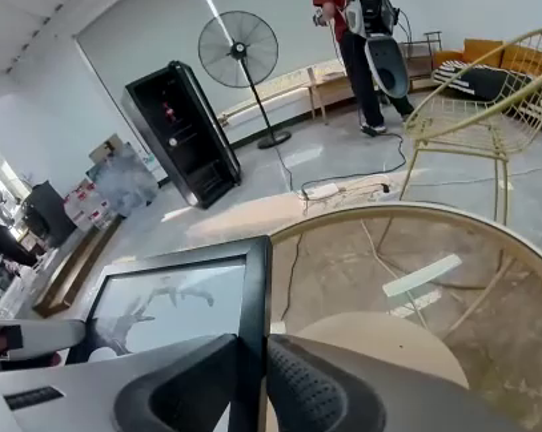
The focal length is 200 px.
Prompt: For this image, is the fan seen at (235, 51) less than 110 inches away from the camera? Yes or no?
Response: yes

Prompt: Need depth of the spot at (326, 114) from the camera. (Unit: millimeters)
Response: 2447 millimeters

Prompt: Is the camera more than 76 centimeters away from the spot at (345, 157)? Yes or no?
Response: yes

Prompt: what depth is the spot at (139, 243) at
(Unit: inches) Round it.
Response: 63 inches

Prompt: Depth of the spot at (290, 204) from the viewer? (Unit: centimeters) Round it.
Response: 121 centimeters

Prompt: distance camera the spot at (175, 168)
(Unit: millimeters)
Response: 1350 millimeters

